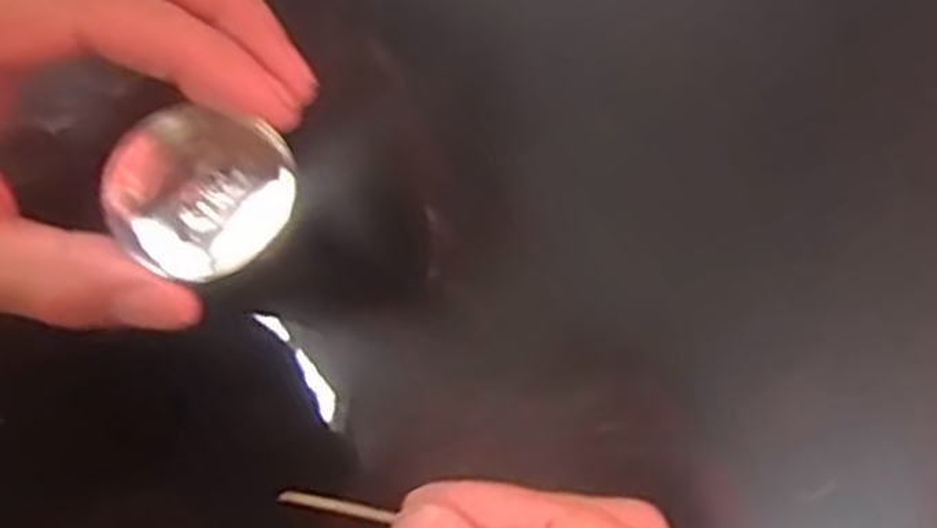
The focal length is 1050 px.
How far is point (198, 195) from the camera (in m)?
0.23
